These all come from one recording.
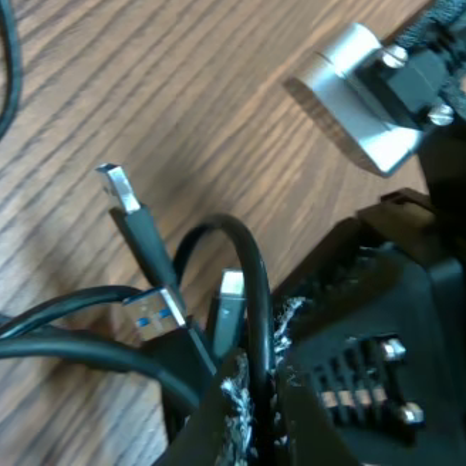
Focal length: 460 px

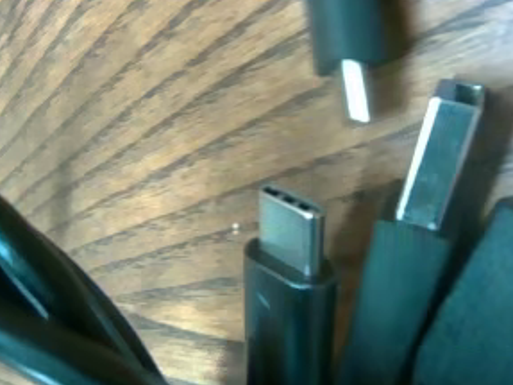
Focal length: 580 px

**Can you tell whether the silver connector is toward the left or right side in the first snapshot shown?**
left

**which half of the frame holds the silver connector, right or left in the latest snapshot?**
right

